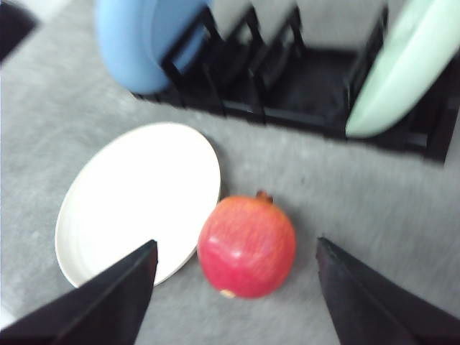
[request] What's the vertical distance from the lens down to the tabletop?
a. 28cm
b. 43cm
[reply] a
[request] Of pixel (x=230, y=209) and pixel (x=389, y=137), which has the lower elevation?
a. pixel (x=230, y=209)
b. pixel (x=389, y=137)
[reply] b
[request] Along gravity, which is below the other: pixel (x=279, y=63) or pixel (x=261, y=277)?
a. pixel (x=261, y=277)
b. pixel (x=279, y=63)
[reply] b
